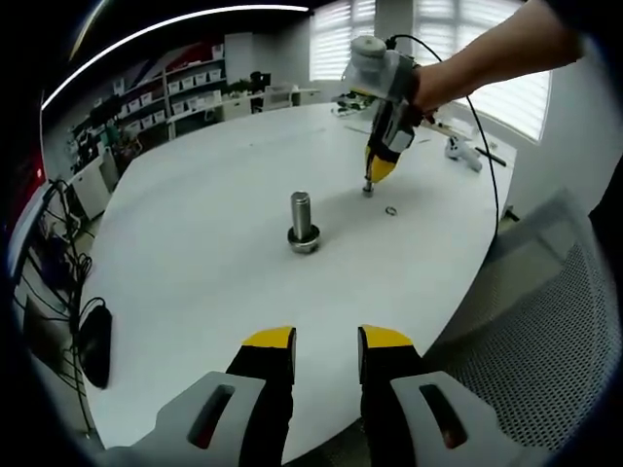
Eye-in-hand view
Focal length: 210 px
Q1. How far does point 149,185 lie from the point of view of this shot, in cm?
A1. 40.1 cm from the camera.

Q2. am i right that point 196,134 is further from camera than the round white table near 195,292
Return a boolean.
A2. True

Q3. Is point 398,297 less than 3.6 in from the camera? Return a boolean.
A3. False

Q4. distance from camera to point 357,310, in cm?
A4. I'd estimate 18.4 cm.

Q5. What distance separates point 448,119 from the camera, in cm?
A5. It's about 110.6 cm away.

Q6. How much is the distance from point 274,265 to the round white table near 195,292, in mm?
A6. approx 98 mm

